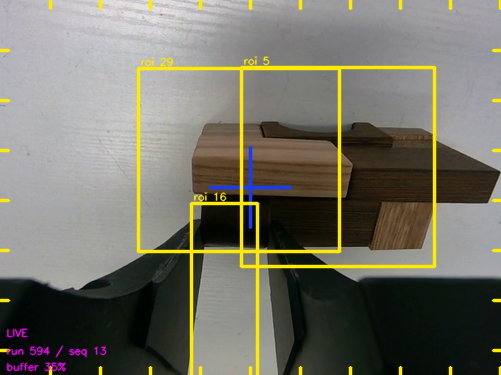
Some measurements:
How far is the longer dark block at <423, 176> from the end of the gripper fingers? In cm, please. 8 centimeters
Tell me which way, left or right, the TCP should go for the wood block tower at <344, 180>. Right
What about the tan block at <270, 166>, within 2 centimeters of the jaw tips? No
